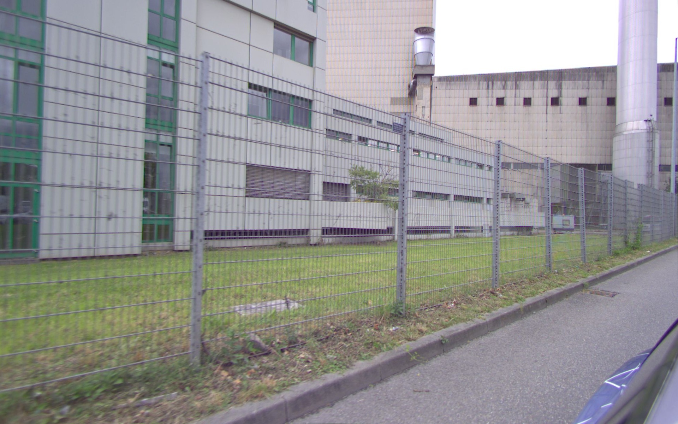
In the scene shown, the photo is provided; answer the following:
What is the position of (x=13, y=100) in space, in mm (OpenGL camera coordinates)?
(-10737, 3450, -11742)

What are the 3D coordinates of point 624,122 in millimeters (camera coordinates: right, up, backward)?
(48973, 13890, -59251)

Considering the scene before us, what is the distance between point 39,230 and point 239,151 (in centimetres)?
846

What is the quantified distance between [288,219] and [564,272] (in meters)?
14.0

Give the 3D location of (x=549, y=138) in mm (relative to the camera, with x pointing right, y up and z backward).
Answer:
(40449, 12541, -65773)

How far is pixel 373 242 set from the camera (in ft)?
77.1

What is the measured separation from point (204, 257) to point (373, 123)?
416 inches

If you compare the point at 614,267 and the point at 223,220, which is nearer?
the point at 614,267

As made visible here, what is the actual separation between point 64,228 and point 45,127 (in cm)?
341

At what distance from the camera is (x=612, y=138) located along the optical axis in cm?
6482

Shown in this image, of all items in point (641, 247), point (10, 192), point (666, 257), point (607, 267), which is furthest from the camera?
point (10, 192)

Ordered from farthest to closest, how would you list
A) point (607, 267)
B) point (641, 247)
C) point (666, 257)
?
point (641, 247) → point (666, 257) → point (607, 267)

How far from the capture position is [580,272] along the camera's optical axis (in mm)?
7678

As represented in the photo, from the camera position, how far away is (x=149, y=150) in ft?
51.8

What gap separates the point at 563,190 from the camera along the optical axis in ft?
26.8

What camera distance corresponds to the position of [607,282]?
7576 mm

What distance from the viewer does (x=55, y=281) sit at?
5.59 metres

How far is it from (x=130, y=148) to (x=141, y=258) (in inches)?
170

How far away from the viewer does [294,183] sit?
19.8 meters

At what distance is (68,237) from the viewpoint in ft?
41.4

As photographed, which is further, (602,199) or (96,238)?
(96,238)

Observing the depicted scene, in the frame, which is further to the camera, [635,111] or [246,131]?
[635,111]

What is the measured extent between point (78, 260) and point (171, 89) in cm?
1279
